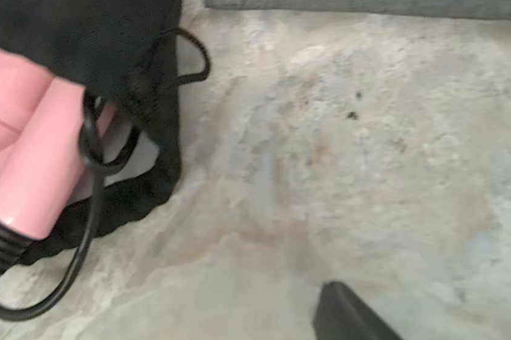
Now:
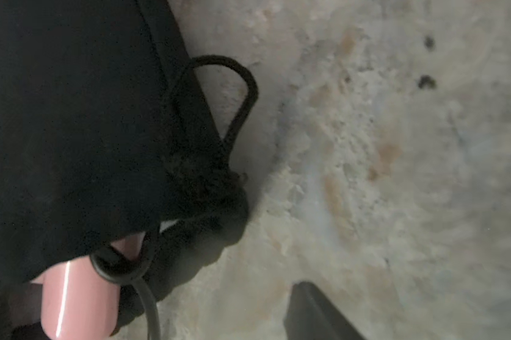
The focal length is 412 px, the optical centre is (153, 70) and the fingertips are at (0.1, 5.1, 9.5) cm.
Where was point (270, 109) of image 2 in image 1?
[247, 108]
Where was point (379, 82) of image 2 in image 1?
[325, 109]
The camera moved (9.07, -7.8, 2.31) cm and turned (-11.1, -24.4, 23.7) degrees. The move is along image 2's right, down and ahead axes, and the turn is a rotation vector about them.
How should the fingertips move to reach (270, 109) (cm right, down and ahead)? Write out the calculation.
Match in image 1: (247, 108)
Lens distortion: small
Corrected for the turn = (247, 108) rotated by (11.1, 24.4, -23.7) degrees = (455, -65)
Disparity in x = 455 - 270 = 185 px
Pixels from centre = 455 - 153 = 302 px
Depth = (focal length · move right - pixels from centre · move ahead) / disparity = (412 · 9.07 - 302 · 2.31) / 185 = (3736.84 - 697.62) / 185 = 3039.22 / 185 = 16.4 cm
Right of the camera ≈ 4.7 cm
Down from the camera ≈ 1.4 cm
From the fingertips = (right, down, depth) - fingertips = (4.7, 1.4, 16.4) - (0.1, 5.1, 9.5) = (4.6, -3.7, 6.9) cm
Between the fingers? no
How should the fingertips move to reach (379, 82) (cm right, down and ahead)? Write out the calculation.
Match in image 1: (325, 109)
Lens distortion: small
Corrected for the turn = (325, 109) rotated by (11.1, 24.4, -23.7) degrees = (580, -117)
Disparity in x = 580 - 379 = 201 px
Pixels from centre = 580 - 153 = 427 px
Depth = (focal length · move right - pixels from centre · move ahead) / disparity = (412 · 9.07 - 427 · 2.31) / 201 = (3736.84 - 986.37) / 201 = 2750.47 / 201 = 13.7 cm
Right of the camera = (x - centre x) · depth / focal length = (379 - 153) · 13.7 / 412 = 7.5 cm
Down from the camera = (y - centre y) · depth / focal length = (82 - 70) · 13.7 / 412 = 0.4 cm
From the fingertips = (right, down, depth) - fingertips = (7.5, 0.4, 13.7) - (0.1, 5.1, 9.5) = (7.4, -4.7, 4.2) cm
Between the fingers? no
